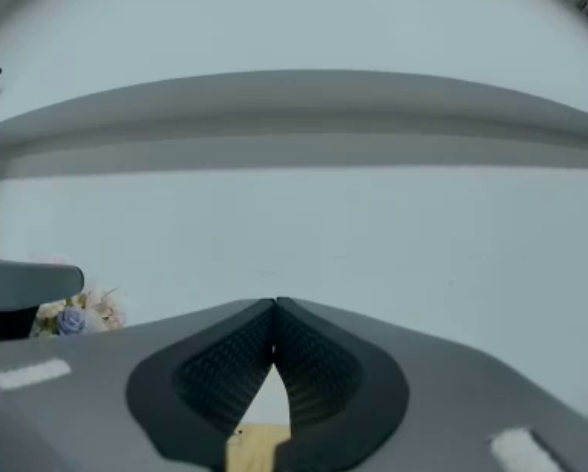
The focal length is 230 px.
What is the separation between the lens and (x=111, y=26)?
1.268ft

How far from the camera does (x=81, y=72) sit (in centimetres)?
36.2

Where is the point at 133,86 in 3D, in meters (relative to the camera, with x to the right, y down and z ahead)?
(-0.352, -0.311, 0.365)

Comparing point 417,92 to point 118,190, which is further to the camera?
point 118,190

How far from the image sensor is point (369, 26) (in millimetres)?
397

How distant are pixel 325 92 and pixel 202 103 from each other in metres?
0.290

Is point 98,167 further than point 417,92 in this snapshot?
Yes

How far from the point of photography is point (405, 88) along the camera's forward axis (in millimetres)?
428

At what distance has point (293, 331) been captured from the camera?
0.306 ft

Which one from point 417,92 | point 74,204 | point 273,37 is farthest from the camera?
point 74,204

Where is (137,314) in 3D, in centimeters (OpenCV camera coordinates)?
(-35.4, 19.8, 47.3)

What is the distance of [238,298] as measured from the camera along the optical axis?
488mm

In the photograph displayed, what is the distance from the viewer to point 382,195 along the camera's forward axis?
20.45 inches

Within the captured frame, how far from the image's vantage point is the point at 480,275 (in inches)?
19.75

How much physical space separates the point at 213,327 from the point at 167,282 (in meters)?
0.486

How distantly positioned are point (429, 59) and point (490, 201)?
40.4cm

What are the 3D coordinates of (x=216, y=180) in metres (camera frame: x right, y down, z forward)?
(-0.182, -0.127, 0.511)

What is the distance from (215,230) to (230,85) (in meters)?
0.322

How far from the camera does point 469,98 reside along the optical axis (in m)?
0.449

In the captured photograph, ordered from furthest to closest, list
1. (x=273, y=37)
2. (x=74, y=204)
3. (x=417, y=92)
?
(x=74, y=204), (x=417, y=92), (x=273, y=37)

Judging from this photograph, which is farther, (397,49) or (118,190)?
(118,190)

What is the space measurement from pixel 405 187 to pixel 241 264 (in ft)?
1.372

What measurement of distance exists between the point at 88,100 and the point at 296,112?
1.757ft
